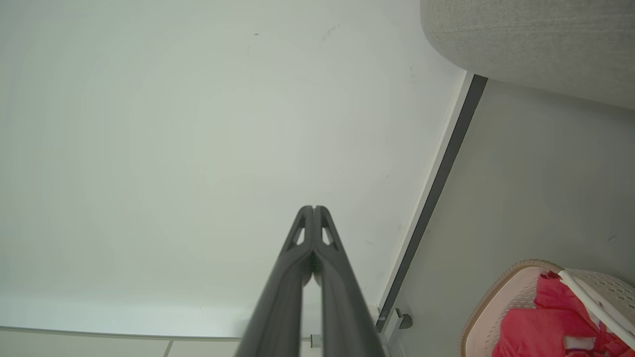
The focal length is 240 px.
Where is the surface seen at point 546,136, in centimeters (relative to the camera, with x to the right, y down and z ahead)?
(46.2, -12.3, 46.3)

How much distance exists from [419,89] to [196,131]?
0.605 metres

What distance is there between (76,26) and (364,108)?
70.1cm

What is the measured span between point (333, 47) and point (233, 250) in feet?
2.356

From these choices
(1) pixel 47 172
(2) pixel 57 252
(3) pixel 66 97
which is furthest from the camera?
(2) pixel 57 252

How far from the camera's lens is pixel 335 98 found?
0.626m

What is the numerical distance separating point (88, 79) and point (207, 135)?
11.95 inches

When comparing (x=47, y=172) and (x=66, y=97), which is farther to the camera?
(x=47, y=172)

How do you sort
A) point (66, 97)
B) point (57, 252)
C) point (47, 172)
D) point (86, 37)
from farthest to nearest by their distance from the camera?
point (57, 252)
point (47, 172)
point (66, 97)
point (86, 37)

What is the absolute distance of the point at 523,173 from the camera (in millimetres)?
513

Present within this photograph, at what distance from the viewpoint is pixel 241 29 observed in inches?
20.98

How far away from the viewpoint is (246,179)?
0.735 m

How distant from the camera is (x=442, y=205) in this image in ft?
2.597

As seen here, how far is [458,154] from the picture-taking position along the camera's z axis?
725 mm

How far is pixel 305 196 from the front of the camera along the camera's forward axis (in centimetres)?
77.7

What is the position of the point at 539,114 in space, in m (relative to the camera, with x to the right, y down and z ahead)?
(0.462, -0.172, 0.477)

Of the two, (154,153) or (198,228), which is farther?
(198,228)

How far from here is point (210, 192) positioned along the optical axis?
0.749 m

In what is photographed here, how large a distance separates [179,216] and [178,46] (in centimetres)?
49.7

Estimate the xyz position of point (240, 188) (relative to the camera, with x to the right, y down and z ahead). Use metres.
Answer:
(-0.237, -0.030, 0.748)

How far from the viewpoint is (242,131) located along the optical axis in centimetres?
65.7

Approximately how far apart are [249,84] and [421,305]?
0.919 m
